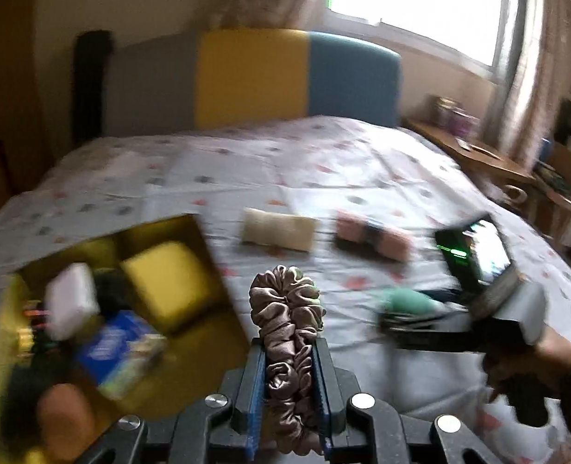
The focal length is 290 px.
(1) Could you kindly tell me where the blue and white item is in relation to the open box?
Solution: The blue and white item is inside the open box.
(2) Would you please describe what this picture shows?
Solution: A black gripper holds a shiny brown piece of gathered fabric in front of a bed with a patterned sheet, with an open box of assorted items on the left and a hand holding a black device on the right.
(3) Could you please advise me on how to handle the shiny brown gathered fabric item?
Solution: Hold it with a light, steady grip so the soft fabric doesn't slip or snag.
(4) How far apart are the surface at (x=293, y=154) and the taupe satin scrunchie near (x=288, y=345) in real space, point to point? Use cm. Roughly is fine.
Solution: 62 cm or so.
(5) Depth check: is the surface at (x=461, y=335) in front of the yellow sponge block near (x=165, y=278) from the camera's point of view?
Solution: Yes.
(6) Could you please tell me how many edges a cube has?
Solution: A cube has twelve edges.
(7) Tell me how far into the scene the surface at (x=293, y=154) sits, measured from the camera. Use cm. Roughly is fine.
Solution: It's about 68 cm away.
